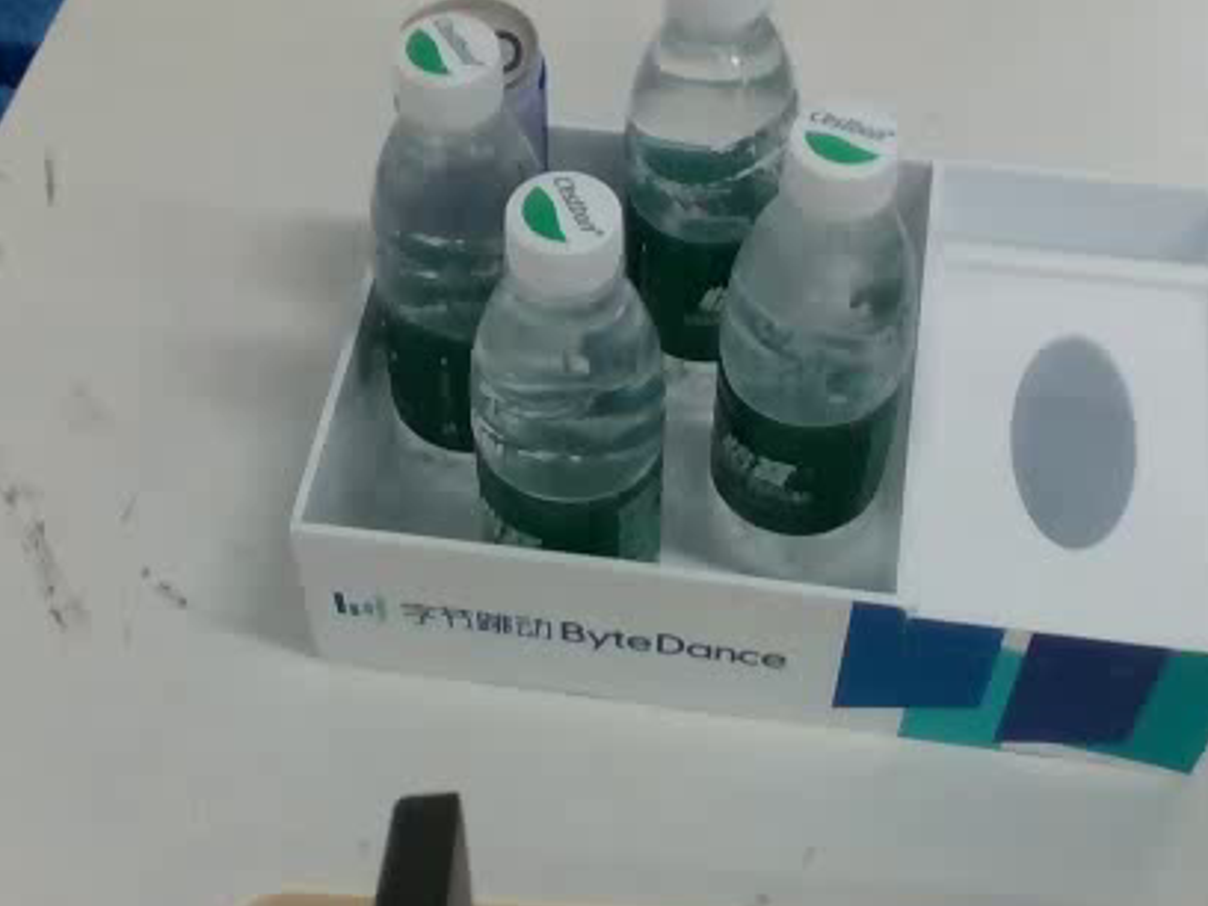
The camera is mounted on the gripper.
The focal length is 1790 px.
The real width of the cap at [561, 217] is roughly 3.1 centimetres.
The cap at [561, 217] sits 47.9 centimetres from the camera.
